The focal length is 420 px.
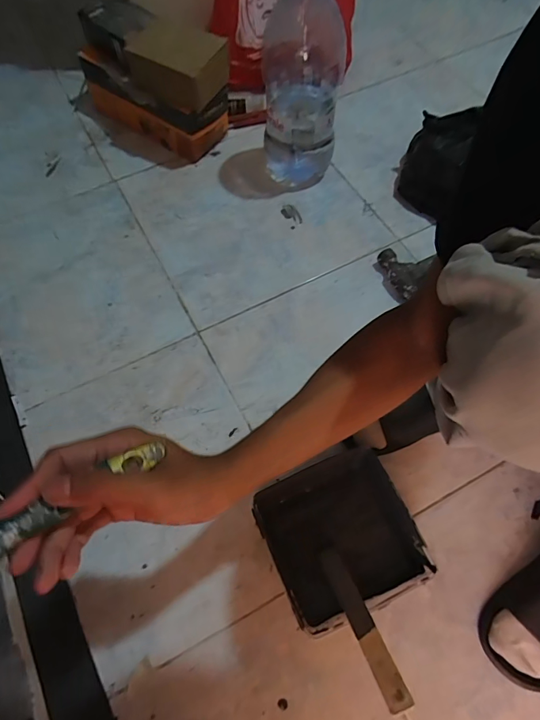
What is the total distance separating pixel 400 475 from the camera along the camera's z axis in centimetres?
56.5

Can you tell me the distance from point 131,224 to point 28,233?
18.3 centimetres

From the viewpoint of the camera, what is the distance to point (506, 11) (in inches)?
41.35

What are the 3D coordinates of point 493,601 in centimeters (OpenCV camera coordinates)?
(26.3, 28.6, 47.9)

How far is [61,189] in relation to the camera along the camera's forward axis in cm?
81.0

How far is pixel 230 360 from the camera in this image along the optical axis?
0.65 m

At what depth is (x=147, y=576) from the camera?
20.14 inches

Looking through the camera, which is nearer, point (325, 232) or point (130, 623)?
point (130, 623)

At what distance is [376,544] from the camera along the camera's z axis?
49.0cm

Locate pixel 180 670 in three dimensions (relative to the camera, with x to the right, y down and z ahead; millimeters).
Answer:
(-105, 363, 464)

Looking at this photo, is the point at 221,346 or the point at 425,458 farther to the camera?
the point at 221,346

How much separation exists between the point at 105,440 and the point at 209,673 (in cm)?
35.8

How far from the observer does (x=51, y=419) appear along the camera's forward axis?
1.949ft

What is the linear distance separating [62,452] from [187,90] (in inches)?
26.94

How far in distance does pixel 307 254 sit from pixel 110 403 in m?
0.41

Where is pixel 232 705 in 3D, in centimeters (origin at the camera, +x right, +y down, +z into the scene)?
(-4.2, 39.1, 44.9)

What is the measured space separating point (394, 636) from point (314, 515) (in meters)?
0.16

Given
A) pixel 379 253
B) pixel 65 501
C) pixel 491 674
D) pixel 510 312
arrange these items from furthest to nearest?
pixel 379 253 → pixel 491 674 → pixel 65 501 → pixel 510 312

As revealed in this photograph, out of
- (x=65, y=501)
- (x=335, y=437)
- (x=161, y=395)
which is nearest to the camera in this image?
(x=65, y=501)

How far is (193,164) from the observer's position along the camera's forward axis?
845mm

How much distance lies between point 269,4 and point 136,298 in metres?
0.66

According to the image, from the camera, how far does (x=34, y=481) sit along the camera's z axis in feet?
0.84

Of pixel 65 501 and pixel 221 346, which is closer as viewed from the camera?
pixel 65 501
